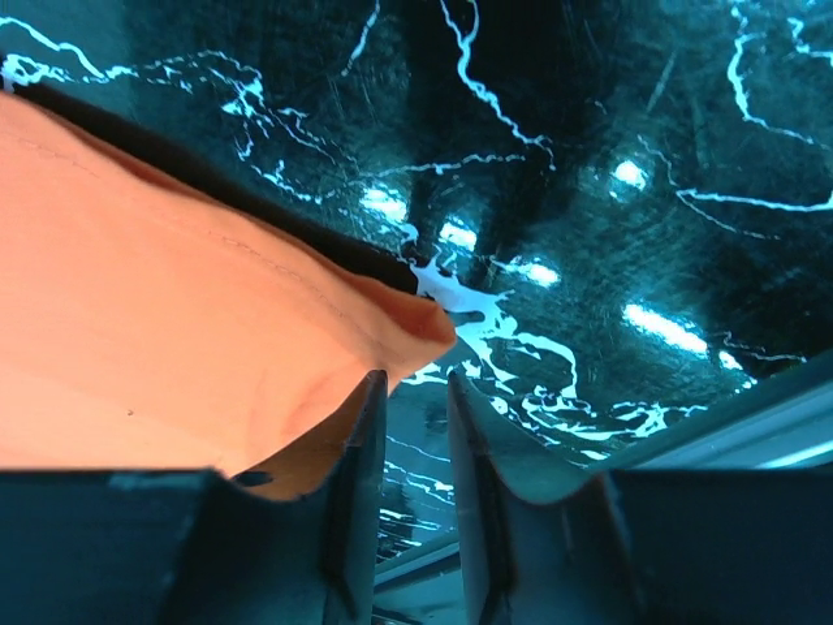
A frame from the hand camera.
State whether the orange cloth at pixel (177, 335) appears left or right of the gripper.
Left.

Give the along-axis distance from the fingertip plane to the orange cloth. Answer in millimeters.
32 millimeters.

